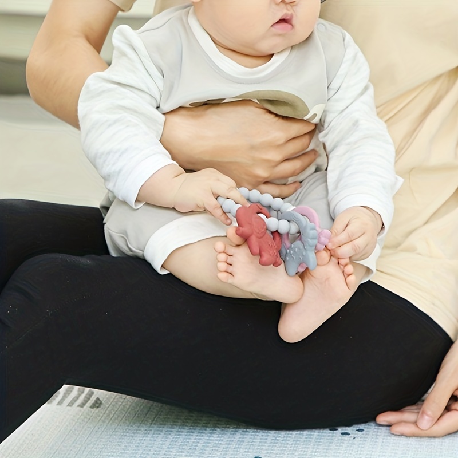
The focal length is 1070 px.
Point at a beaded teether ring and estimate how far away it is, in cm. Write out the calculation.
Location: (283, 226)
Edges: (218, 197), (317, 251)
Size in the image = √((317 - 218)² + (251 - 197)²) = 113 px
Physical size ≈ 11.5 cm
Distance = focal length · physical size / size in the image = 1070 · 11.5 / 113 = 108.9 cm
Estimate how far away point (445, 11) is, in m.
1.29
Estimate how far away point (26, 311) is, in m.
1.08
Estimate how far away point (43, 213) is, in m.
1.31
